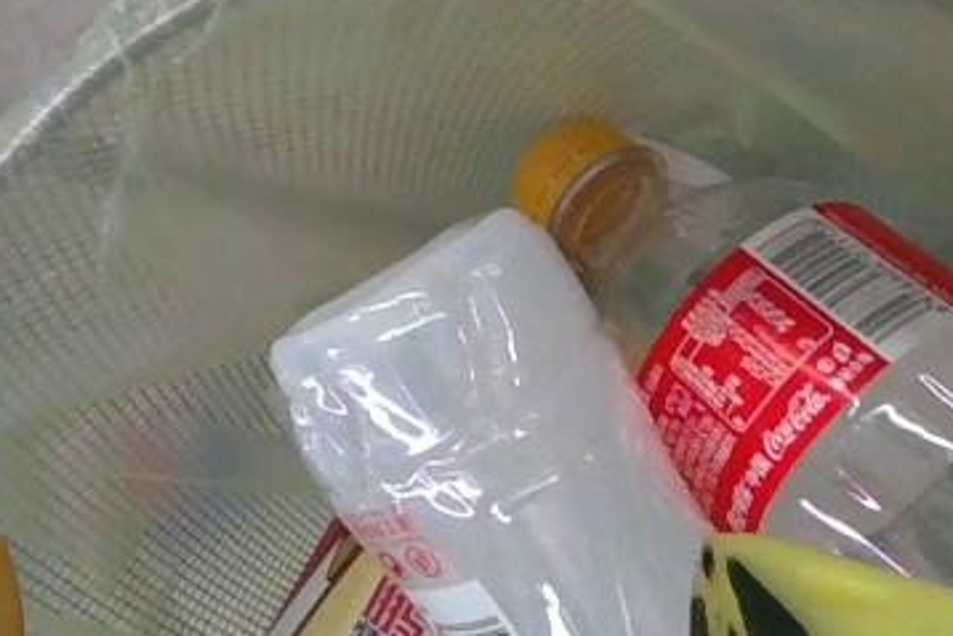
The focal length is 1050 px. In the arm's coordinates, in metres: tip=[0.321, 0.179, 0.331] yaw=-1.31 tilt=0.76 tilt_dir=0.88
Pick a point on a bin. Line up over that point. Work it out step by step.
Bin: pixel (30, 129)
Where the gripper would land: (582, 492)
Error right in the picture: about -0.081 m
Error up in the picture: about 0.058 m
Picture right, in the arm's axes = (cos(yaw), sin(yaw)) = (cos(-1.31), sin(-1.31)) = (0.258, -0.966)
Picture up, in the arm's axes = (-sin(yaw), cos(yaw)) = (0.966, 0.258)
Move = error right * picture right + error up * picture up = -0.081 * (0.258, -0.966) + 0.058 * (0.966, 0.258) = (0.035, 0.093) m
New position = tip + move = (0.321, 0.179) + (0.035, 0.093) = (0.356, 0.272) m
Length of the move = sqrt(0.035^2 + 0.093^2) = 0.099 m
Lined up before moving (within 0.02 m)? 0.099 >= 0.02, so no
